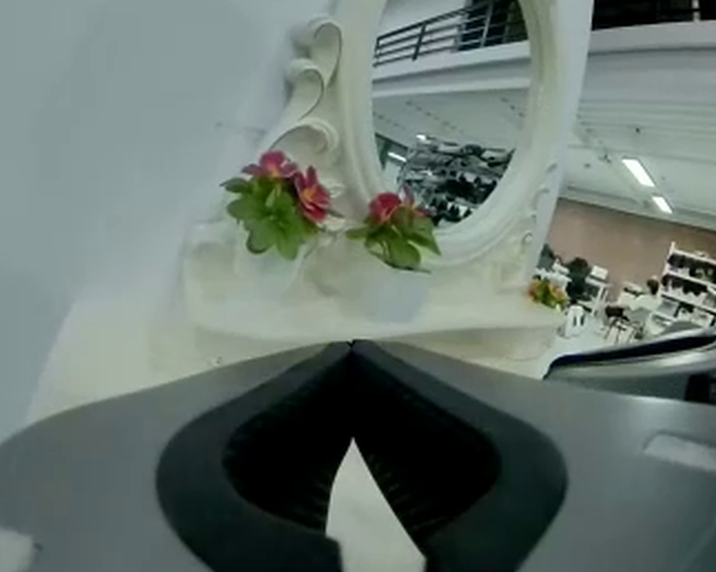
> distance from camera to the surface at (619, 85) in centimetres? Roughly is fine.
That's 199 cm.
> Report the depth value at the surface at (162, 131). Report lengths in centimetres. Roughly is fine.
31 cm from the camera.
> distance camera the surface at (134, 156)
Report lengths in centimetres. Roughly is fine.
It's roughly 30 cm from the lens.
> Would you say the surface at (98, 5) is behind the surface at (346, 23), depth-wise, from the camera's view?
No
